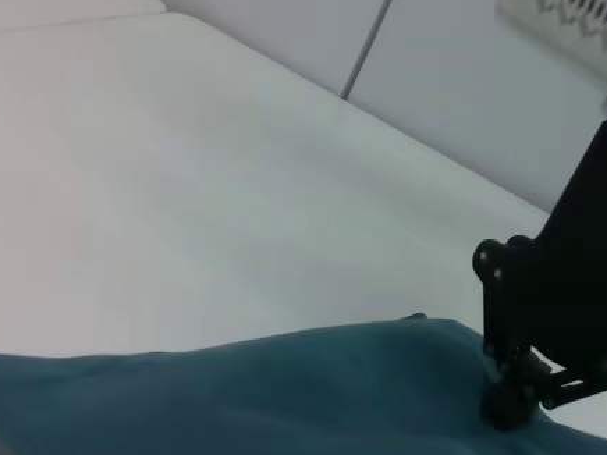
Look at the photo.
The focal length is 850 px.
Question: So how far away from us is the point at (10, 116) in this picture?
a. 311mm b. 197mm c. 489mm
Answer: c. 489mm

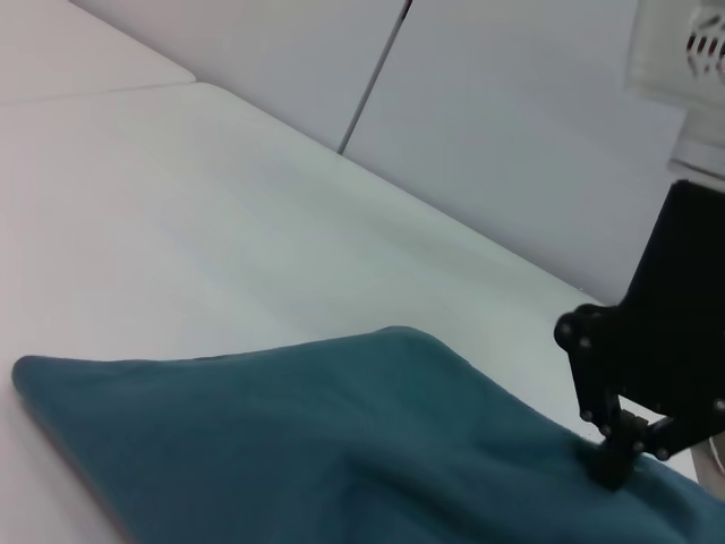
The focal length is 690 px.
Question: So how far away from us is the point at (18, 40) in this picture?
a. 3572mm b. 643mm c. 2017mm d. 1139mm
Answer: b. 643mm

